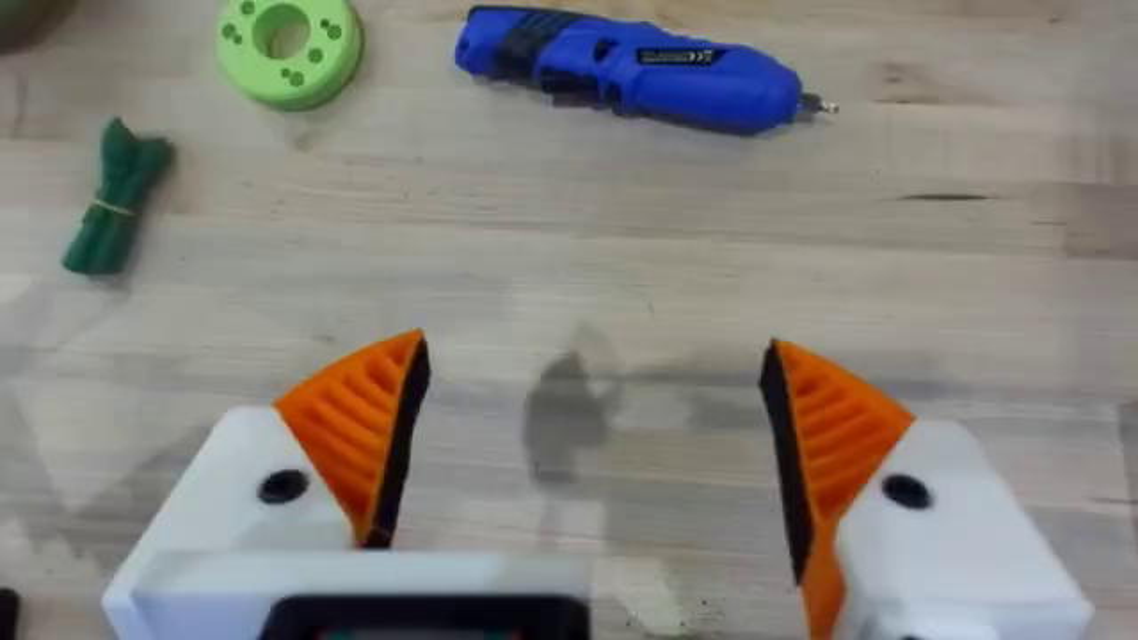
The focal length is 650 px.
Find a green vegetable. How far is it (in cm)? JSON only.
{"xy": [116, 196], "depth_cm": 40.9}
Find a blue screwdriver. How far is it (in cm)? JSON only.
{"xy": [621, 66], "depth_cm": 37.0}
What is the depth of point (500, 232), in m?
0.409
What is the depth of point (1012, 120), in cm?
39.5
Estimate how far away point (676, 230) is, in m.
0.401
